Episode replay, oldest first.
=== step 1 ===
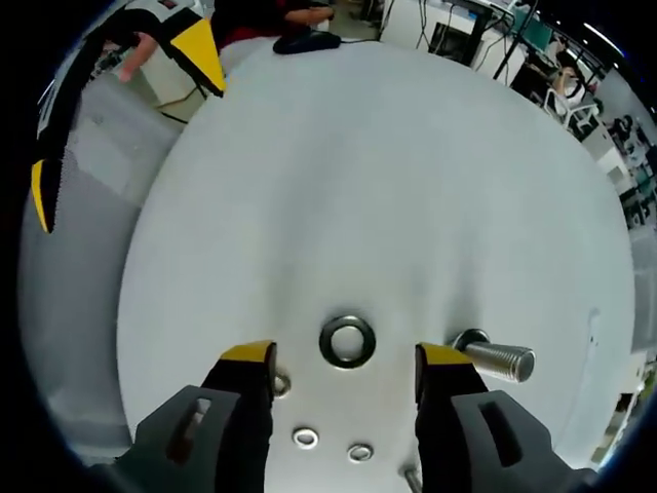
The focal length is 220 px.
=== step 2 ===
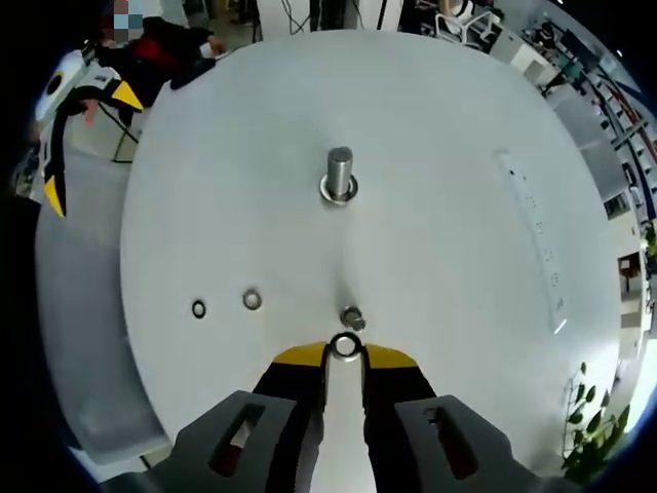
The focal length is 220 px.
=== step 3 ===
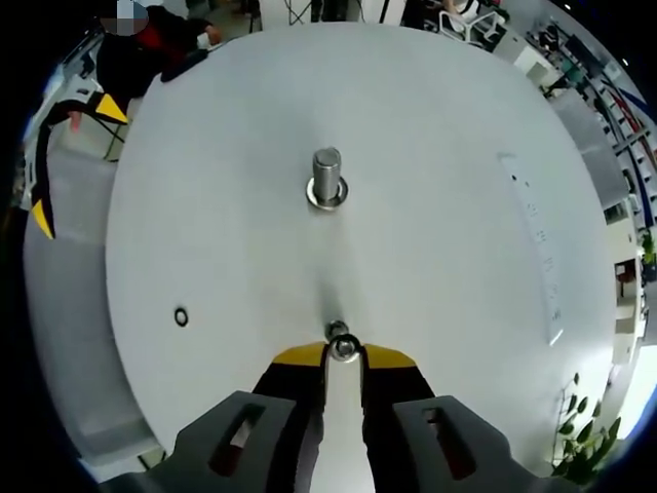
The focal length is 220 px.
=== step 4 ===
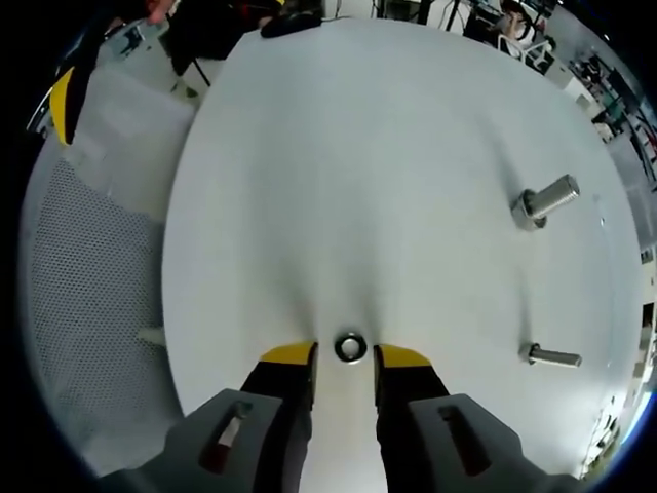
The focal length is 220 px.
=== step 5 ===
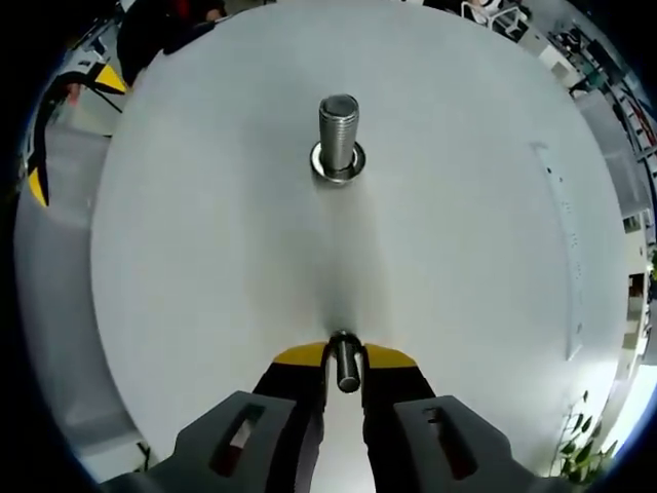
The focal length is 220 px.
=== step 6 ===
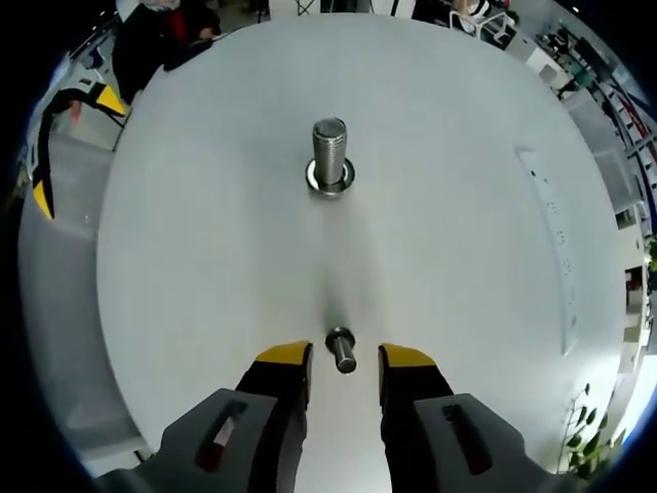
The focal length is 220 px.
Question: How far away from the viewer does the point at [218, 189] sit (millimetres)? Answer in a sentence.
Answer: The z-distance from the camera to the point at [218, 189] is 165mm.

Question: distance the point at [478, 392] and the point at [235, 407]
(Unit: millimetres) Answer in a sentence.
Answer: As the crow flies, the point at [478, 392] to the point at [235, 407] is 202mm.

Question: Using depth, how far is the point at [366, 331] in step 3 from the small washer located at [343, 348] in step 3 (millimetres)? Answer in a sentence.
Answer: The 3D distance between the point at [366, 331] in step 3 and the small washer located at [343, 348] in step 3 comes to 55mm.

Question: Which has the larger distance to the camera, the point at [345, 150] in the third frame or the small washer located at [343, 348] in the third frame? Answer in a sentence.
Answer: Of the point at [345, 150] in the third frame and the small washer located at [343, 348] in the third frame, the one farther from the camera is the point at [345, 150] in the third frame.

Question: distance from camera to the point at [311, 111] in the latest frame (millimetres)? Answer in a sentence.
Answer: In camera coordinates, the point at [311, 111] in the latest frame has a depth of 183mm.

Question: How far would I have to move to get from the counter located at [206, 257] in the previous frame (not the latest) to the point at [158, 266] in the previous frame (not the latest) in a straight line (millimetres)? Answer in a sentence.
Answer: The distance from the counter located at [206, 257] in the previous frame (not the latest) to the point at [158, 266] in the previous frame (not the latest) is 54mm.

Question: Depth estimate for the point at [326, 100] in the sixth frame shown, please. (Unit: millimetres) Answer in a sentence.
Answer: The range from the camera to the point at [326, 100] in the sixth frame shown is 186mm.

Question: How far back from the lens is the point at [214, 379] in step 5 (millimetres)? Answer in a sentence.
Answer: The camera sees the point at [214, 379] in step 5 at a depth of 128mm.

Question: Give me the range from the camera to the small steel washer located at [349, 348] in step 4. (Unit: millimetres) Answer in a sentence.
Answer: The small steel washer located at [349, 348] in step 4 lies at roughly 121mm from the camera.

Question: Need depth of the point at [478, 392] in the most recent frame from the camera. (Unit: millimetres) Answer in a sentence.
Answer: The point at [478, 392] in the most recent frame appears at a camera distance of 138mm.

